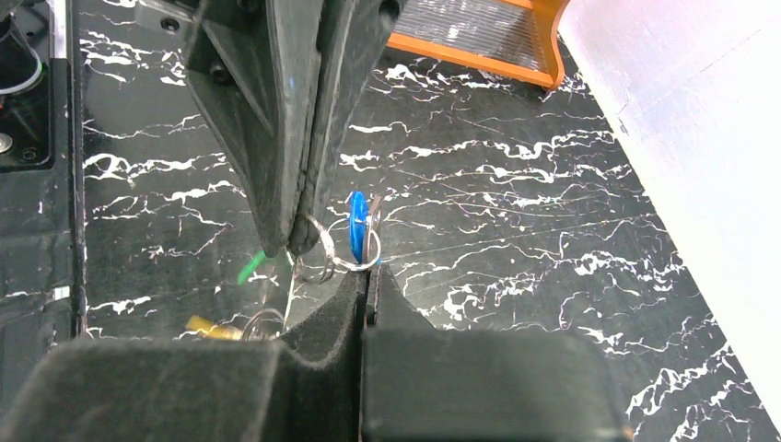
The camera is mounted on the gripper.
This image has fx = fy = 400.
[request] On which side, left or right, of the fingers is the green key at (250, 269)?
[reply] Left, no doubt.
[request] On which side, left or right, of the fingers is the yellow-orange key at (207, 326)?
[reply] Left, no doubt.
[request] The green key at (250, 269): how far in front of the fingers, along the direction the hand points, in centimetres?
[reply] Still 12.3 centimetres.
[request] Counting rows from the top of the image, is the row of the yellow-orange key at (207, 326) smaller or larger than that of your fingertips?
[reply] The row number is larger for the yellow-orange key at (207, 326).
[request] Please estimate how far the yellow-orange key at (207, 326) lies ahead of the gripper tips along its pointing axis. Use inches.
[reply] 2.7 inches from the fingertips.
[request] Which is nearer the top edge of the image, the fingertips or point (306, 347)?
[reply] The fingertips are closer to the top edge than point (306, 347).
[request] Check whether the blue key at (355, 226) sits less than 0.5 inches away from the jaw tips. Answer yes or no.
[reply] no
